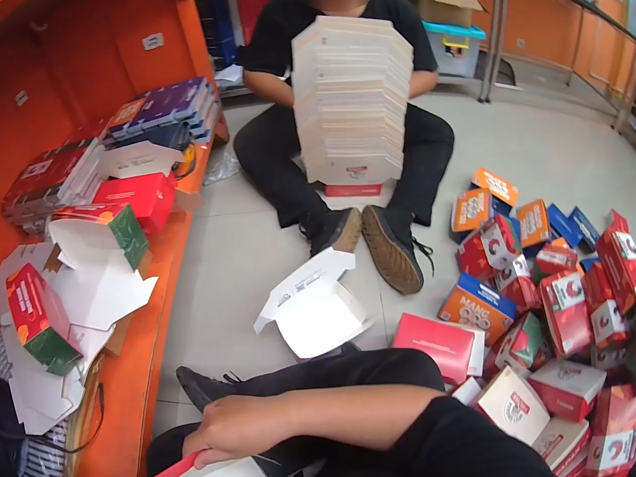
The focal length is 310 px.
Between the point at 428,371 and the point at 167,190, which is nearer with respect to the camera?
the point at 428,371

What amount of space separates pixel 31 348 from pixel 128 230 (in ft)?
0.873

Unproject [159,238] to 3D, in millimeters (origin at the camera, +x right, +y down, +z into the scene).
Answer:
(-378, -4, 684)

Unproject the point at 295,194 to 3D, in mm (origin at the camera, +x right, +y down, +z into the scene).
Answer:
(-63, -127, 908)

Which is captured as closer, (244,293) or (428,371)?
(428,371)

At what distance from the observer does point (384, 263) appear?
0.796m

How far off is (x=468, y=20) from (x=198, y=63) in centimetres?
124.3

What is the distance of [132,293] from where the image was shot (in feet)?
1.511

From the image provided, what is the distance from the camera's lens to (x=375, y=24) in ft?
1.908

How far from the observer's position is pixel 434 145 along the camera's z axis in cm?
88.6

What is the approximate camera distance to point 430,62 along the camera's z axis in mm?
828

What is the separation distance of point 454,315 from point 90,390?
0.828m

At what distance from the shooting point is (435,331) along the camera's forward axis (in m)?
0.598

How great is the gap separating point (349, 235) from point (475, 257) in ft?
1.151

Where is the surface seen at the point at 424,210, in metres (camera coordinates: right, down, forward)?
(0.321, -0.085, 0.905)

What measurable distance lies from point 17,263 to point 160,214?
56.6cm

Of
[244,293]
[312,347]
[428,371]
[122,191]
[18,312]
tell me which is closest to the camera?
[18,312]

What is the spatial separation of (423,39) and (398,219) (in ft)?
1.860

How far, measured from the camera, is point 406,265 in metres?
0.738

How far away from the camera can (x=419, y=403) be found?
30.9 centimetres

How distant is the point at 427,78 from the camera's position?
0.850 meters

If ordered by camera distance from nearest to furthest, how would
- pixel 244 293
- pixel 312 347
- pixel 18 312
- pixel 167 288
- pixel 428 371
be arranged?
pixel 18 312, pixel 428 371, pixel 167 288, pixel 312 347, pixel 244 293

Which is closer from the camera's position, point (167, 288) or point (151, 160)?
point (167, 288)
